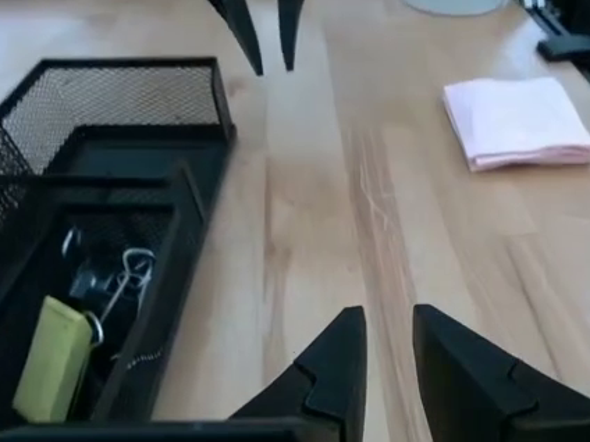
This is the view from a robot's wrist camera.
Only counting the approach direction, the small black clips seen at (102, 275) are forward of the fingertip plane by 8.7 cm.
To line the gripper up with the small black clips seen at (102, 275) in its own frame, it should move 11.9 cm left and 2.8 cm down.
